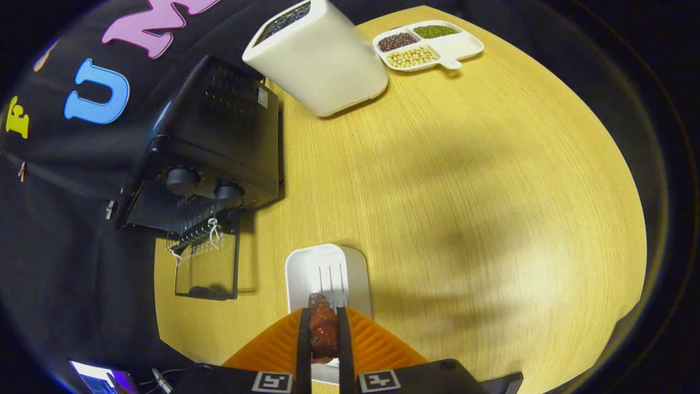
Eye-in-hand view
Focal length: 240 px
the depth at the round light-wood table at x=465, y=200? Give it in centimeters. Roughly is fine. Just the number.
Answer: 20
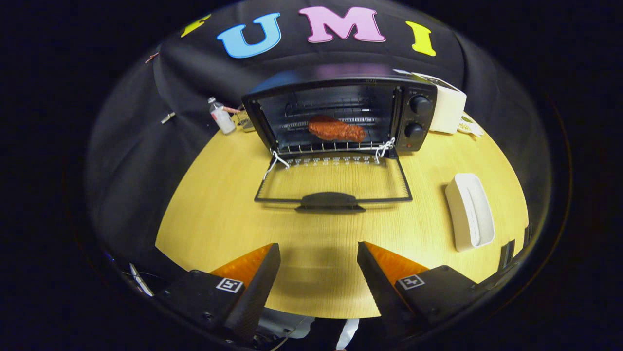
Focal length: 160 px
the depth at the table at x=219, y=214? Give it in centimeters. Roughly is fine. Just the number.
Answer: 32
